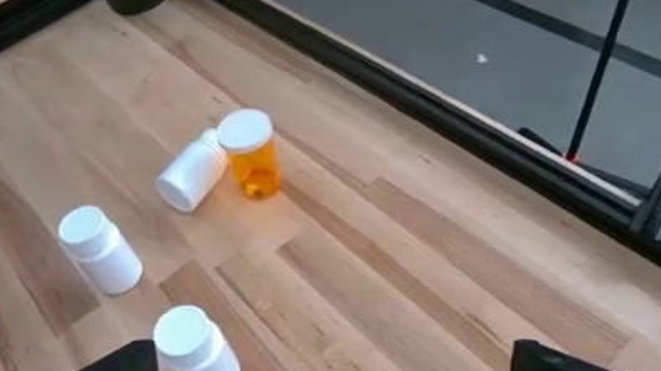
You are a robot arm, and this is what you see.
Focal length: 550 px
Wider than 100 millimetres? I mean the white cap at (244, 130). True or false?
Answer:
False
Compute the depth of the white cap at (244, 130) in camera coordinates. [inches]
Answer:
Maybe 17.1 inches.
